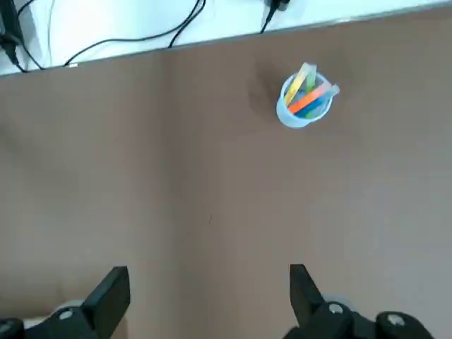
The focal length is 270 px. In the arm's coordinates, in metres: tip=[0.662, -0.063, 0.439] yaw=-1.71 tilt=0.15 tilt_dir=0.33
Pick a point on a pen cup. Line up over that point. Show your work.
Pen cup: at (304, 103)
Going straight down, the gripper lands at: (237, 199)
Error right in the image ≈ 0.128 m
Error up in the image ≈ 0.184 m
Image right, in the arm's axes = (cos(yaw), sin(yaw)) = (cos(-1.71), sin(-1.71)) = (-0.139, -0.990)
Image up, in the arm's axes = (-sin(yaw), cos(yaw)) = (0.990, -0.139)
Move = error right × image right + error up × image up = 0.128 × (-0.139, -0.990) + 0.184 × (0.990, -0.139) = (0.164, -0.152) m
New position = tip + move = (0.662, -0.063) + (0.164, -0.152) = (0.826, -0.215) m
Length of the move = √(0.164² + (-0.152)²) = 0.224 m
Lined up before the move (within 0.02 m)? 0.224 ≥ 0.02, so no
